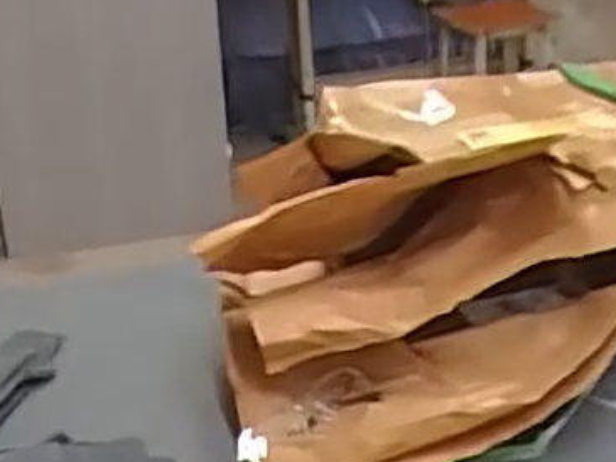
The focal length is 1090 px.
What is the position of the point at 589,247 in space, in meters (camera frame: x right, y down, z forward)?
(0.197, 0.011, 0.756)

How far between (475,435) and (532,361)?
0.393 feet

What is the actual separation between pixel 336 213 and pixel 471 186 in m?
0.127

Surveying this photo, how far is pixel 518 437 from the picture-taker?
2.313ft

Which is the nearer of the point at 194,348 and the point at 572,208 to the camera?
the point at 572,208

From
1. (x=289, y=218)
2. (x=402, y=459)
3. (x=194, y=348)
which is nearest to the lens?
(x=402, y=459)

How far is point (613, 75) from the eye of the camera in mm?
924

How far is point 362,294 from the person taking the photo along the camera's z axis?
0.804 metres

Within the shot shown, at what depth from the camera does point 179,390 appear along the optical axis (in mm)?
861

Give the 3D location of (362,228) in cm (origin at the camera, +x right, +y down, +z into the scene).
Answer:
(4.2, -0.2, 83.9)

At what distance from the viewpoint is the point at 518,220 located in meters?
0.810

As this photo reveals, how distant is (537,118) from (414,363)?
25.9 cm

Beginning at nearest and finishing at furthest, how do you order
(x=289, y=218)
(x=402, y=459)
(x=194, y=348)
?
(x=402, y=459) → (x=289, y=218) → (x=194, y=348)

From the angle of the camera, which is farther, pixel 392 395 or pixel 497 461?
pixel 392 395

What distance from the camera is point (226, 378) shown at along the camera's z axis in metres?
0.798

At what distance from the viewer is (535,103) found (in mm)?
928

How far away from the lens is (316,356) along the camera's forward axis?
768 mm

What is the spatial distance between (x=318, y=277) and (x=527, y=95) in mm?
254

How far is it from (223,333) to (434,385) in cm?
17.6

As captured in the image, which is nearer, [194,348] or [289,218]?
[289,218]

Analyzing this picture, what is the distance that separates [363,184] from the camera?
75.1 cm

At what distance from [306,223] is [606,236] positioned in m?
0.212

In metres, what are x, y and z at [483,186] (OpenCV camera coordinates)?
(0.134, -0.034, 0.824)
